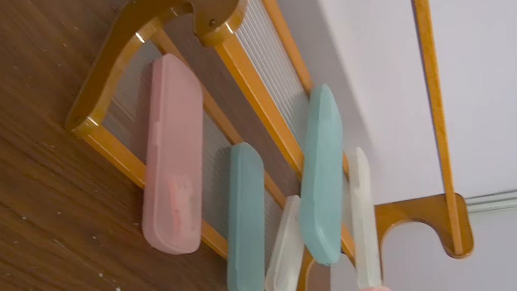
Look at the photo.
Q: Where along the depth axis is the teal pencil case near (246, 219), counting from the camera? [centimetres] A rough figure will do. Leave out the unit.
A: 51
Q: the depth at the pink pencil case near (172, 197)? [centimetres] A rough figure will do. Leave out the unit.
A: 37
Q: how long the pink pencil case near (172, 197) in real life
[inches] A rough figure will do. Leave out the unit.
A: 9
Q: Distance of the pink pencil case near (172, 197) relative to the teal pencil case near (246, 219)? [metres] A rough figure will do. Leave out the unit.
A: 0.16
